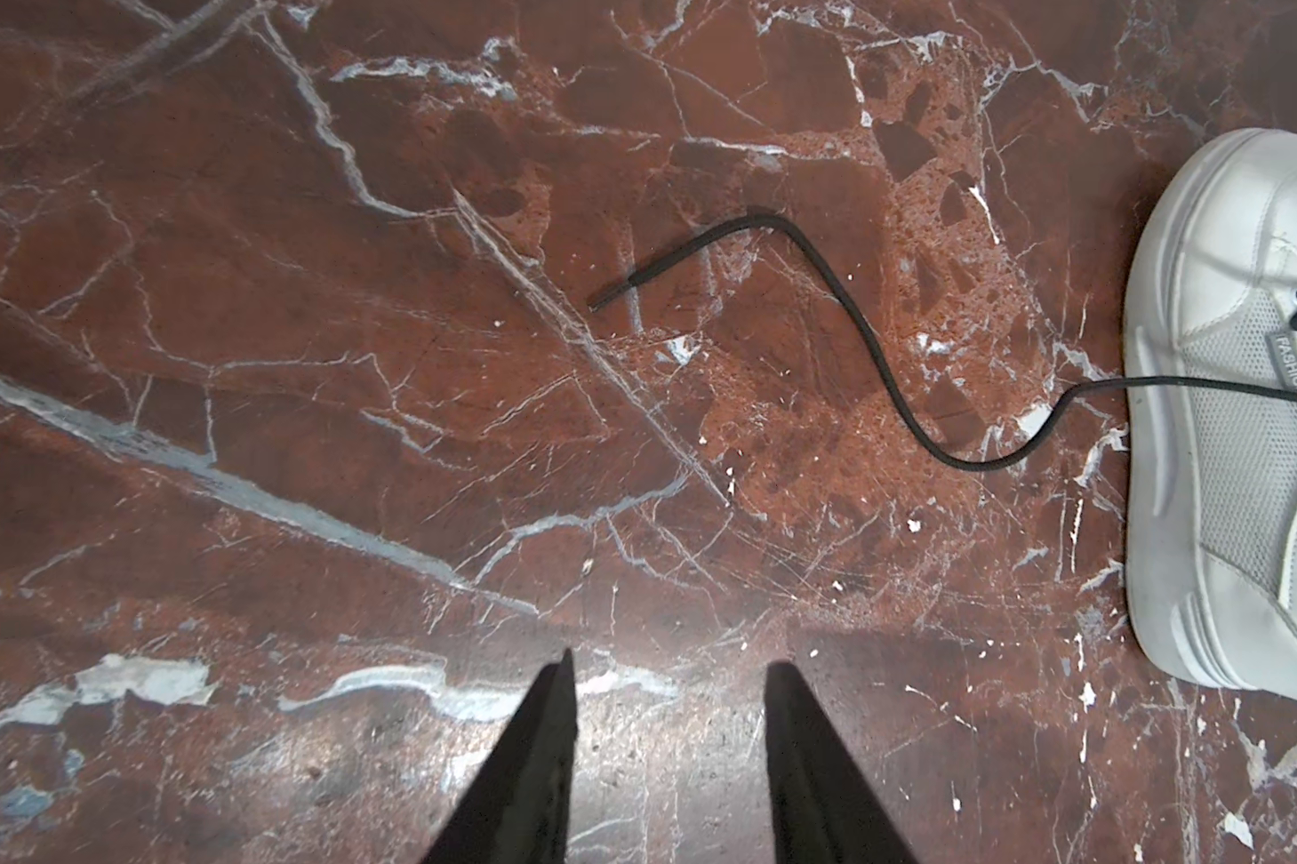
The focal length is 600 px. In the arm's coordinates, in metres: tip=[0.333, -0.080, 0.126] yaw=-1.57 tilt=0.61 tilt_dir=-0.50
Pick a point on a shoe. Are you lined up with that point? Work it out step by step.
Shoe: pixel (1280, 505)
Going straight down, the gripper lands at: (554, 536)
Offset right in the picture ≈ 0.278 m
Offset up in the picture ≈ 0.003 m
Picture right, in the arm's axes = (cos(yaw), sin(yaw)) = (cos(-1.57), sin(-1.57)) = (0.001, -1.000)
Picture up, in the arm's axes = (-sin(yaw), cos(yaw)) = (1.000, 0.001)
Move = offset right × picture right + offset up × picture up = 0.278 × (0.001, -1.000) + 0.003 × (1.000, 0.001) = (0.003, -0.278) m
New position = tip + move = (0.333, -0.080) + (0.003, -0.278) = (0.336, -0.358) m
Distance to move = √(0.003² + (-0.278)²) = 0.278 m
Lined up (within 0.02 m)? 0.278 ≥ 0.02, so no
